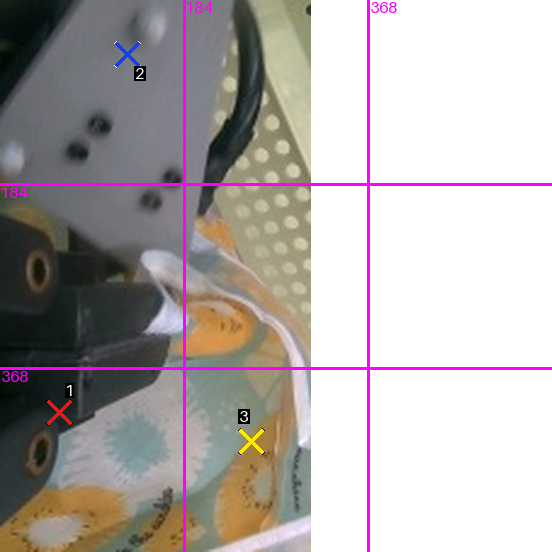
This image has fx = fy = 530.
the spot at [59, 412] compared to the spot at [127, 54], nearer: the spot at [59, 412]
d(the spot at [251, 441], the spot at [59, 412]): 10.8 cm
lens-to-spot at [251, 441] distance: 17.4 cm
